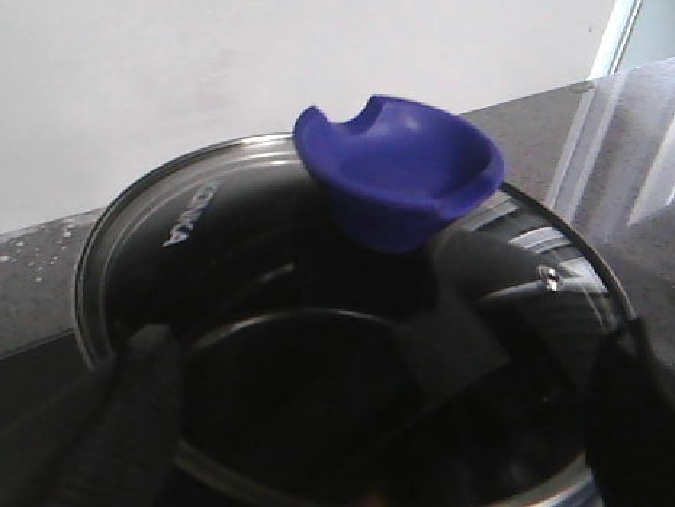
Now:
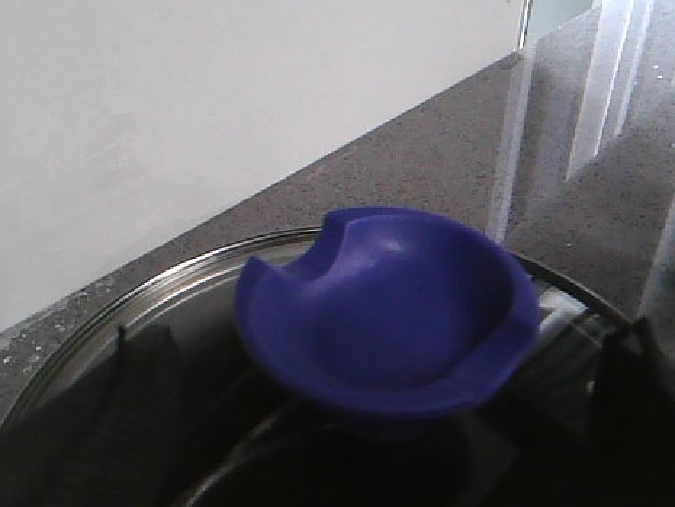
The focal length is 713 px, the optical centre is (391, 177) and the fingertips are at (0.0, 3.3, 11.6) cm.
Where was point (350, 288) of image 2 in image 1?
[376, 145]
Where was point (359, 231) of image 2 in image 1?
[392, 112]
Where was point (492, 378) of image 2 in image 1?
[454, 206]
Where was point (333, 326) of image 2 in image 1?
[357, 162]
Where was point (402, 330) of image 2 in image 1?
[405, 176]
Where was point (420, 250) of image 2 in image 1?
[430, 132]
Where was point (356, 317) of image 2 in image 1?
[375, 162]
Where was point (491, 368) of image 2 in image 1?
[455, 202]
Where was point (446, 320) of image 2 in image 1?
[437, 177]
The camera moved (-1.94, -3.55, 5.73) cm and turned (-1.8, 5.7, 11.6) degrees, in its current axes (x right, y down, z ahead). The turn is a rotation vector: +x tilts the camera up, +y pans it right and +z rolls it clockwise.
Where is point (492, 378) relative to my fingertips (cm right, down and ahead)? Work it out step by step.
Match in image 1: (454, 206)
Lens distortion: small
Corrected for the turn = (454, 206) rotated by (1.8, -5.7, -11.6) degrees = (386, 178)
Shift in y = 178 - 378 = -200 px
Pixels from centre = 178 - 177 = 1 px
Depth = (focal length × move down - pixels from centre × move ahead) / shift = (713 × (-3.55) - 1 × 5.73) / (-200) = (-2531.15 - 5.73) / (-200) = -2536.88 / (-200) = 12.7 cm
Right of the camera = (x - centre x) × depth / focal length = (492 - 391) × 12.7 / 713 = 1.8 cm
Down from the camera = (y - centre y) × depth / focal length = (378 - 177) × 12.7 / 713 = 3.6 cm
Offset = (right, down, depth) - fingertips = (1.8, 3.6, 12.7) - (0.0, 3.3, 11.6) = (1.8, 0.3, 1.1) cm
Between the fingers? maybe
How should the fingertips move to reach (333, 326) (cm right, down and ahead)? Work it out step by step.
Match in image 1: (357, 162)
Lens distortion: small
Corrected for the turn = (357, 162) rotated by (1.8, -5.7, -11.6) degrees = (281, 154)
Shift in y = 154 - 326 = -172 px
Pixels from centre = 154 - 177 = -23 px
Depth = (focal length × move down - pixels from centre × move ahead) / shift = (713 × (-3.55) - (-23) × 5.73) / (-172) = (-2531.15 - (-131.79)) / (-172) = -2399.36 / (-172) = 13.9 cm
Right of the camera = (x - centre x) × depth / focal length = (333 - 391) × 13.9 / 713 = -1.1 cm
Down from the camera = (y - centre y) × depth / focal length = (326 - 177) × 13.9 / 713 = 2.9 cm
Offset = (right, down, depth) - fingertips = (-1.1, 2.9, 13.9) - (0.0, 3.3, 11.6) = (-1.1, -0.4, 2.3) cm
Between the fingers? no
